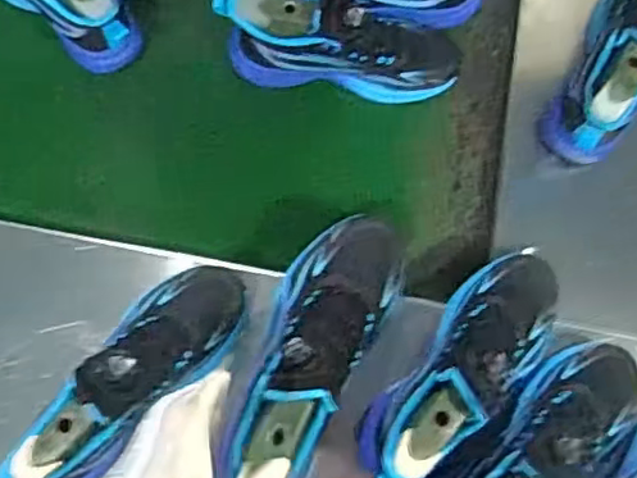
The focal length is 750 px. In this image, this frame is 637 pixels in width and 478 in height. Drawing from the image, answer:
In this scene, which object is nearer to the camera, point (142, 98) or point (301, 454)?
point (301, 454)

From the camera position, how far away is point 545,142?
822 mm

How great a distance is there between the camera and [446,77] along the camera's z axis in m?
0.797

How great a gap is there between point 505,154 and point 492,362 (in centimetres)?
27.6

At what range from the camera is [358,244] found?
27.73 inches

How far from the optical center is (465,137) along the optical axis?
0.827m

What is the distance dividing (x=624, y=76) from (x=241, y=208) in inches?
18.65

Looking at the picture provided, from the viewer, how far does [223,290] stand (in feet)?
2.315

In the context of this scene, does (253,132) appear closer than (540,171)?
No

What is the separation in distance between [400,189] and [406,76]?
0.430 ft

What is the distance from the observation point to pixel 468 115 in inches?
32.69

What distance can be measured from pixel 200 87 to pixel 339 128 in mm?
193

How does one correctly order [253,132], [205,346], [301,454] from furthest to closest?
[253,132]
[205,346]
[301,454]

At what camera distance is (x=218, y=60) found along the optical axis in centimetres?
94.1

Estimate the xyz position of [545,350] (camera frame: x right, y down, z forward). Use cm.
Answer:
(21.0, 10.1, 72.2)

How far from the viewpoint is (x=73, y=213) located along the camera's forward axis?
0.968 metres

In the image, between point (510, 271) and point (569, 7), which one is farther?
point (569, 7)

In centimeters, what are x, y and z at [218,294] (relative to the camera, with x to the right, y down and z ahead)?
(-9.3, 5.0, 70.3)

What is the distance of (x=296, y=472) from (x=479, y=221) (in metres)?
0.325

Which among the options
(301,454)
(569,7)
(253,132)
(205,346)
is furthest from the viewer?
(253,132)

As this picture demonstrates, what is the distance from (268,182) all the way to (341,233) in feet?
0.807

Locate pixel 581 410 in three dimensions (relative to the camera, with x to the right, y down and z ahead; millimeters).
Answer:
(223, 144, 670)

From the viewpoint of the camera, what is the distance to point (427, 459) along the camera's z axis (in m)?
0.624
